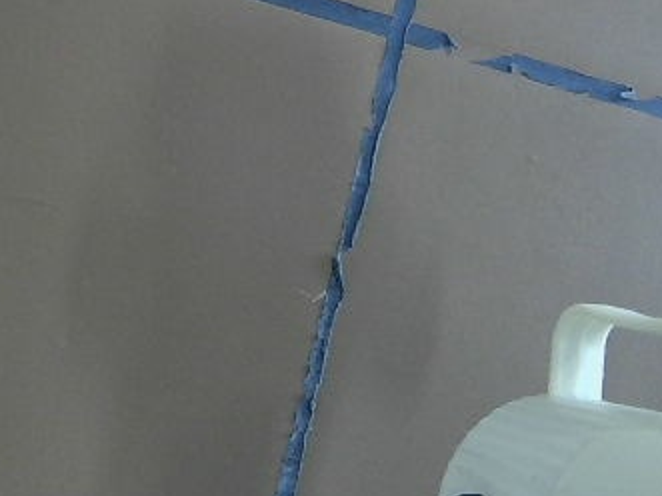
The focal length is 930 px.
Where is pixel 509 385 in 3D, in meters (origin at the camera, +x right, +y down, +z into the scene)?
(0.084, 0.065, 0.457)

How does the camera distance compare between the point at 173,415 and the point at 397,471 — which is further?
the point at 397,471

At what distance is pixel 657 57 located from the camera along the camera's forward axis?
465 mm

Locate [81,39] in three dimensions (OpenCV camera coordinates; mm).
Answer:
(-105, -88, 380)

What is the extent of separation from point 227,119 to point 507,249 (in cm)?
14.8

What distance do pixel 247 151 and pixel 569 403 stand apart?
18.3 centimetres

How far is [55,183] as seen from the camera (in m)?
0.382

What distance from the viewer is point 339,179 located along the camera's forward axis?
0.421 meters

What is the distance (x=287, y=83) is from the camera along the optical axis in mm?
409

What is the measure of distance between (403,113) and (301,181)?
57 mm

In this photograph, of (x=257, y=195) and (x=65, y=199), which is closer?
(x=65, y=199)

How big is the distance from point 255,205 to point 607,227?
0.578ft

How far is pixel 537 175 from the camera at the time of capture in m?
0.451

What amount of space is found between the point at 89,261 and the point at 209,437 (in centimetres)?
9.5

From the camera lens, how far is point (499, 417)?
284 mm

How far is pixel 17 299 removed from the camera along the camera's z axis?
0.382 meters

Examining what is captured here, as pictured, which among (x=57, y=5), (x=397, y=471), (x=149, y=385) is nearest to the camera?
(x=57, y=5)

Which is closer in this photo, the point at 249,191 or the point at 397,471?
the point at 249,191

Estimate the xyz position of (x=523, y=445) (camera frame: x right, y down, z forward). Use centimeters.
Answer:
(5.2, 5.3, 26.1)

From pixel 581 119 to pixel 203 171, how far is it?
186mm

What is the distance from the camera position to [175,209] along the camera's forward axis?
0.399 meters

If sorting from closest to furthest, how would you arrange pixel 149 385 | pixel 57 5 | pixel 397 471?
pixel 57 5, pixel 149 385, pixel 397 471

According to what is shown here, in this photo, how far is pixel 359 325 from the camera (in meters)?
0.430
